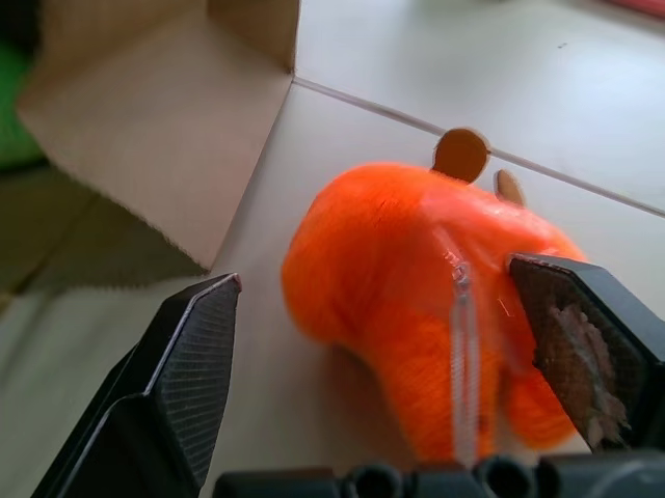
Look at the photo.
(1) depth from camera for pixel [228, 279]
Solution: 10.2 centimeters
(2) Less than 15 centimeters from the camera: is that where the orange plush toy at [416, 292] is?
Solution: yes
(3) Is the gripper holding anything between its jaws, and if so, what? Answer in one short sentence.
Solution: No, the jaws are open and nothing is held between them.
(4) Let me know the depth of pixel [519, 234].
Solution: 10.7 centimeters
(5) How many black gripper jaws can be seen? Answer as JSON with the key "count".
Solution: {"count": 2}
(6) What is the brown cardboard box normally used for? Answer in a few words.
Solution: Storing or carrying things
